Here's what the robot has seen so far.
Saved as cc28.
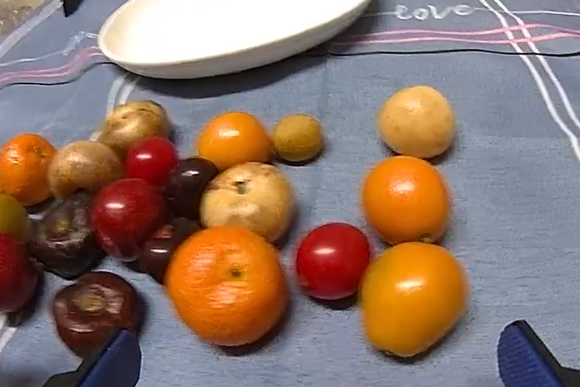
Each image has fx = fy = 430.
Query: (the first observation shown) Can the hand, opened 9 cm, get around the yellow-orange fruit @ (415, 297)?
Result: Yes.
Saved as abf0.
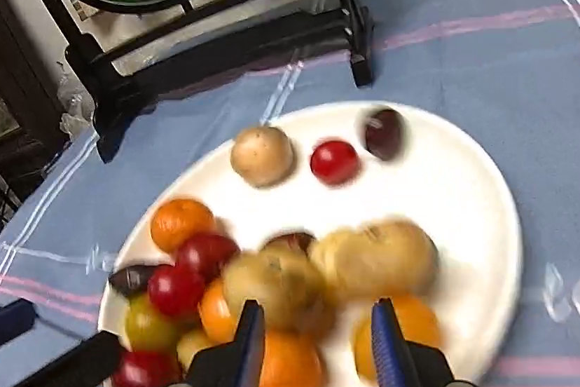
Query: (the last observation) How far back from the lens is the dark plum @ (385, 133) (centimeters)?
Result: 27.1 cm.
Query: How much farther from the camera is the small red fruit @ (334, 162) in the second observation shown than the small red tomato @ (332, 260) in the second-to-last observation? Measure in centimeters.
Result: 11.9 cm.
